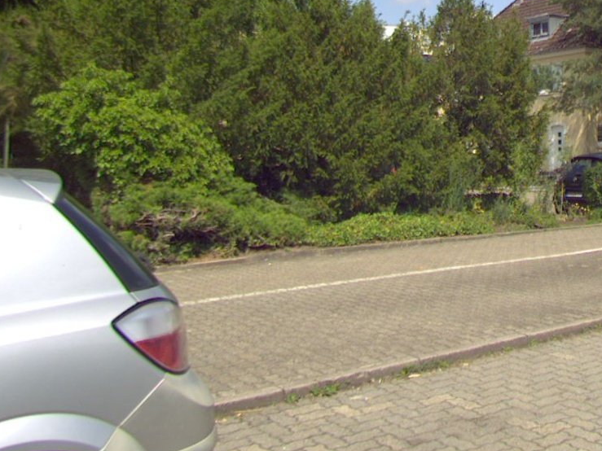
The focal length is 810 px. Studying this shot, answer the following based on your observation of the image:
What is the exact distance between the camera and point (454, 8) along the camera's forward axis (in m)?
15.7

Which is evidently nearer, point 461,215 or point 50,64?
point 50,64

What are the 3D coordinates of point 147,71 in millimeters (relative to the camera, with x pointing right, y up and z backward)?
(-1994, 1987, -11139)

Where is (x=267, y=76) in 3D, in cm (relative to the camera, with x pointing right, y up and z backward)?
(-50, 217, -1244)

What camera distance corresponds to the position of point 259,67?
42.7ft

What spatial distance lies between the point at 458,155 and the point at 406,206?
4.45 ft

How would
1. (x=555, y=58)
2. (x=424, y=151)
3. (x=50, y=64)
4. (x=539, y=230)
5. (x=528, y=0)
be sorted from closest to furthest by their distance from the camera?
(x=50, y=64) → (x=539, y=230) → (x=424, y=151) → (x=555, y=58) → (x=528, y=0)

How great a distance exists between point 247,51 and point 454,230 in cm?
442

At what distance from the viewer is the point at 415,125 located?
14412 millimetres

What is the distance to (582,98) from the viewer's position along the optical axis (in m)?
30.4

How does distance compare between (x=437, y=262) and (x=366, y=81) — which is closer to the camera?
(x=437, y=262)

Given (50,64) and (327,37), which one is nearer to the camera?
(50,64)

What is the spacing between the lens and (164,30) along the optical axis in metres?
12.0

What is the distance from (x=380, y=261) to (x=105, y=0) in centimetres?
522

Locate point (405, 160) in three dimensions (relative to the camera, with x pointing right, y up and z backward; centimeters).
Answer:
(170, 101, -1321)

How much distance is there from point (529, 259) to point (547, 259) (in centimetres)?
22

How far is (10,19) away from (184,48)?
3.75 metres

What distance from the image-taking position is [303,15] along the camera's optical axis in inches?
525

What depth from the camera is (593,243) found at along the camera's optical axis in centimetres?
1076

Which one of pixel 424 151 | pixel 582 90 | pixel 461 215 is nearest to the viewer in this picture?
pixel 424 151

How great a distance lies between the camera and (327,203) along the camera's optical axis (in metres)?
13.3

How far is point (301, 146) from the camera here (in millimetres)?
12757

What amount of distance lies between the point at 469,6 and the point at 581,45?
22.3 meters
